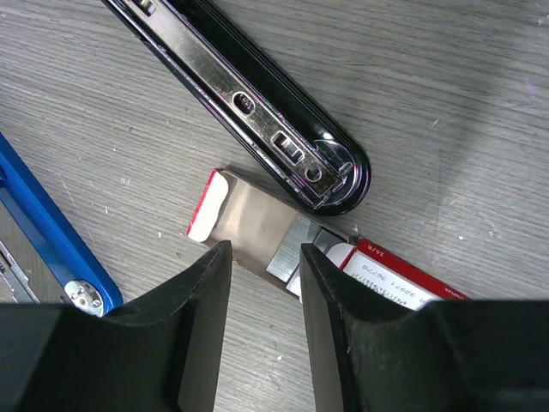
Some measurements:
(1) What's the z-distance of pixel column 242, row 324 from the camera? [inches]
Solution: 7.4 in
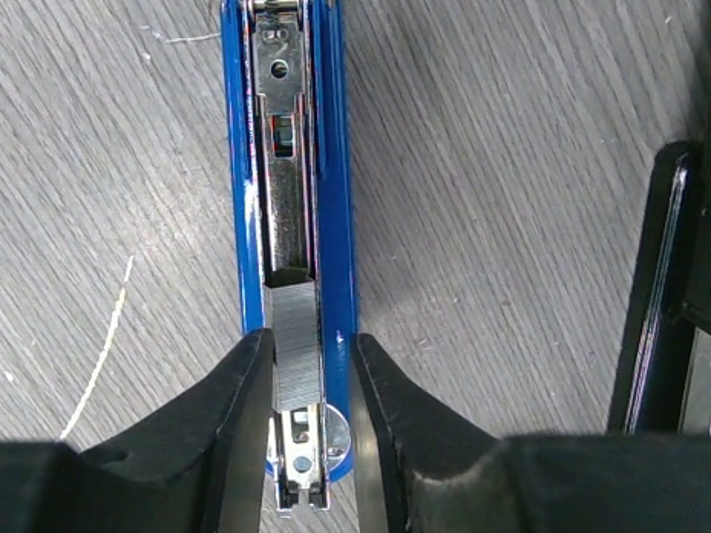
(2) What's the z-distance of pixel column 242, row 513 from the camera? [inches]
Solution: 3.6 in
